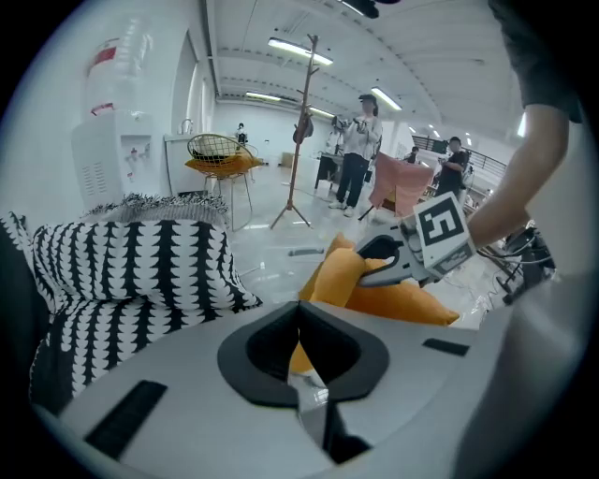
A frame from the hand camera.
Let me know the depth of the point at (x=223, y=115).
Approximately 357.1 centimetres

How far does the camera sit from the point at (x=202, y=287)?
Approximately 20.6 centimetres

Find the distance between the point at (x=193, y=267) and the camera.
Approximately 19.9 centimetres

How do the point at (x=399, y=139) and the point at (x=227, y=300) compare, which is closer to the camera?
The point at (x=227, y=300)

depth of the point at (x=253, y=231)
Approximately 119.9 centimetres

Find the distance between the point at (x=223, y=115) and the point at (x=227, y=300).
Approximately 588.6 centimetres

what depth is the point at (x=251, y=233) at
Approximately 117.2 centimetres

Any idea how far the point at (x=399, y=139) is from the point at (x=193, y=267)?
Approximately 614.3 centimetres

